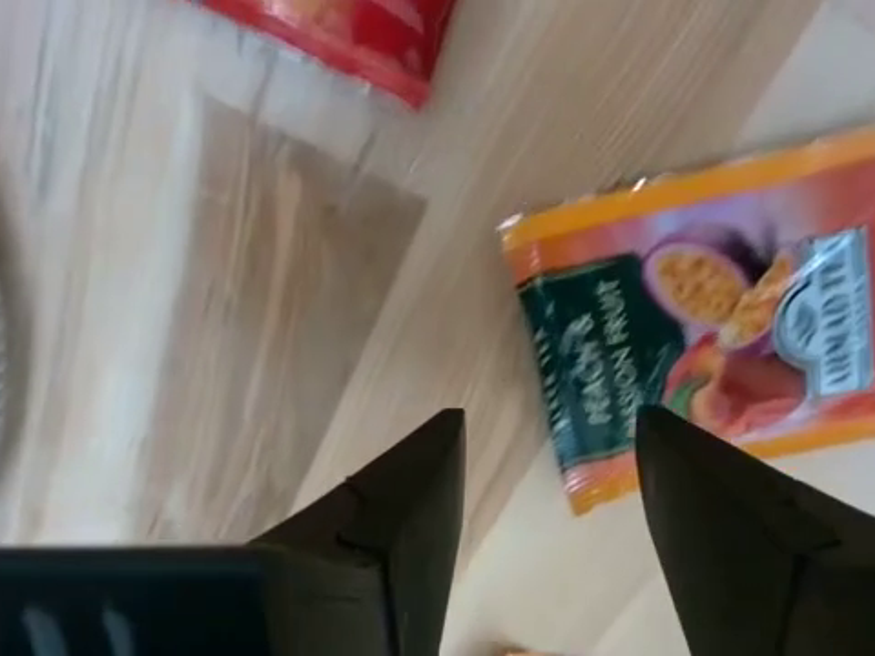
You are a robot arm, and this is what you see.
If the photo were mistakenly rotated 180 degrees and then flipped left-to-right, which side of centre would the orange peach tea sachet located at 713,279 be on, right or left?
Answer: right
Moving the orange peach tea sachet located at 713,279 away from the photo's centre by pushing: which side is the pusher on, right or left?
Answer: left
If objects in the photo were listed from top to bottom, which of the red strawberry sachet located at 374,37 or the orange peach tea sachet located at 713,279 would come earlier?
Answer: the red strawberry sachet
